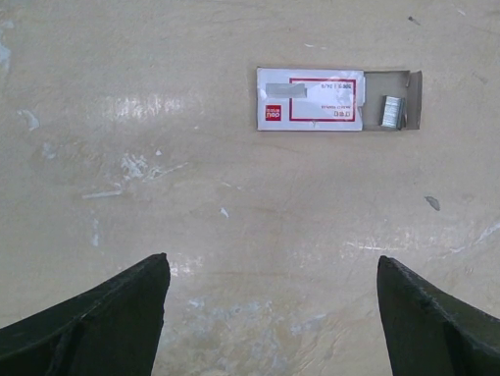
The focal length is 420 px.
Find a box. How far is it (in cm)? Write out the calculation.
Position in the image: (311, 98)
Opposite edges: (257, 99), (420, 101)
Span in pixels = √((420 − 257)² + (101 − 99)²) = 163 px
Real span ≈ 10.6 cm
Distance from the camera = focal length × real span / span in pixels = 420 × 10.6 / 163 = 27.3 cm
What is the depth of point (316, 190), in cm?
29.2
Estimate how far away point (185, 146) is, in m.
0.279
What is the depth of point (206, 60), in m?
0.271
